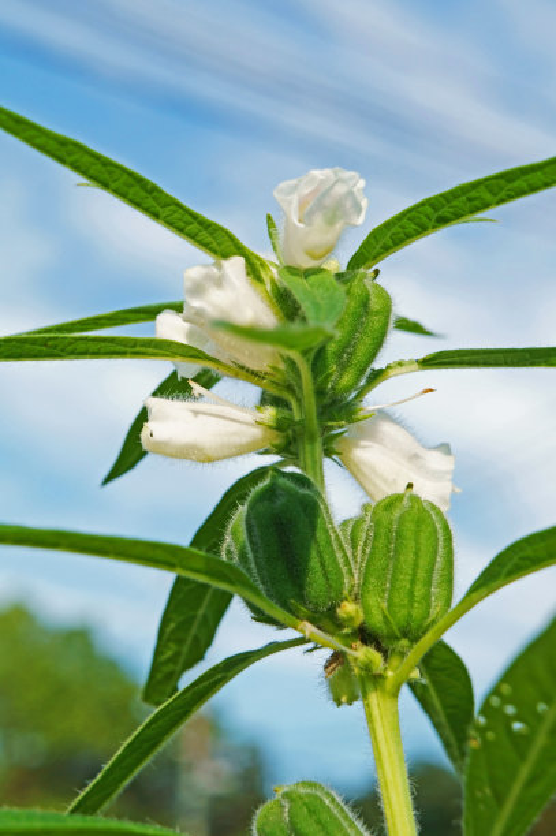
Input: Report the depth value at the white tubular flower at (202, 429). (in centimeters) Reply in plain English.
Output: The depth at the white tubular flower at (202, 429) is 26.4 centimetres.
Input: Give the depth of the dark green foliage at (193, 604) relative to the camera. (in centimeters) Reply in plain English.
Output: From the lens, the dark green foliage at (193, 604) is about 29.6 centimetres away.
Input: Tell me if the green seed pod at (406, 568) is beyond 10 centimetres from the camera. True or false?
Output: true
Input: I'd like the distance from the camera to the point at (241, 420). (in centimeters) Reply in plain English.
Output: The point at (241, 420) is at a depth of 26.3 centimetres.
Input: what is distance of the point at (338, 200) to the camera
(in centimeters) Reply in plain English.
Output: Along the camera's viewing axis, the point at (338, 200) is 26.3 centimetres out.
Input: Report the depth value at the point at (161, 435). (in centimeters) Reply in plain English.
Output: The depth at the point at (161, 435) is 26.4 centimetres.
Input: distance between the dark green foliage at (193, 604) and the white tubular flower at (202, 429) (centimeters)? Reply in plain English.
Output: Taking depth into account, the dark green foliage at (193, 604) and the white tubular flower at (202, 429) are 4.8 centimetres apart.
